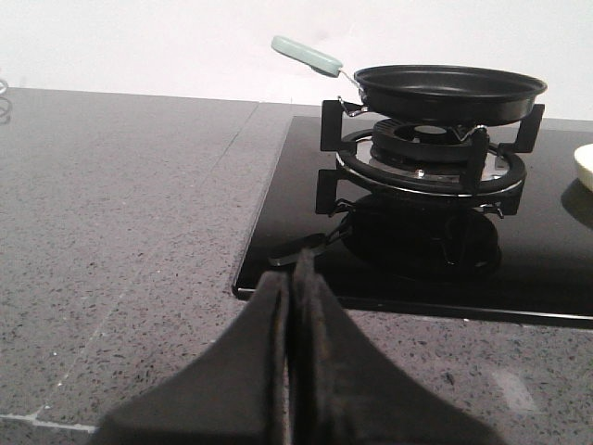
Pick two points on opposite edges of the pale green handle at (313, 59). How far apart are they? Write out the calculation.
Real size ≈ 6.3 cm
Opposite edges: (271, 42), (340, 70)
Size in the image = √((340 − 271)² + (70 − 42)²) = 74 px
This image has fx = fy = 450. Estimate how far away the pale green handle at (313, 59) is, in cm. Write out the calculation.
Distance = focal length × real size ÷ size in the image = 450 × 6.3 ÷ 74 = 38.3 cm
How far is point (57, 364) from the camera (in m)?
0.205
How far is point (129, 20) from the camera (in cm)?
68.3
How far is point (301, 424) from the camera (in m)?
0.086
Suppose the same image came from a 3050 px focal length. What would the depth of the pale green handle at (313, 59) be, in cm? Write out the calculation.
Distance = focal length × real size ÷ size in the image = 3050 × 6.3 ÷ 74 = 259.7 cm
